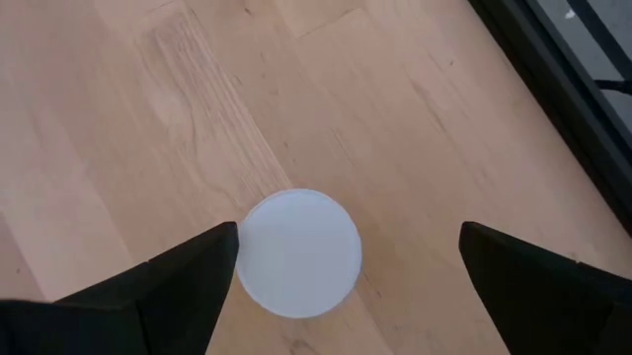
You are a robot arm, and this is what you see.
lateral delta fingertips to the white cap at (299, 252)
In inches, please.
I'd say 0.7 in left.
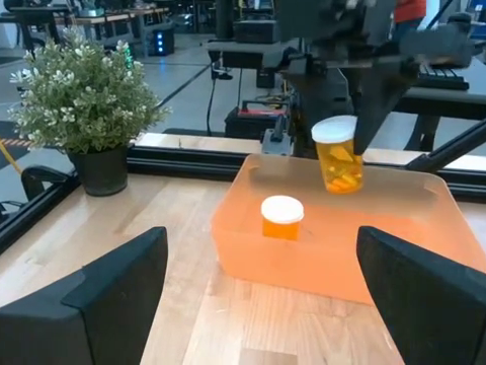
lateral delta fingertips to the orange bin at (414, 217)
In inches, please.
I'd say 8.9 in right.
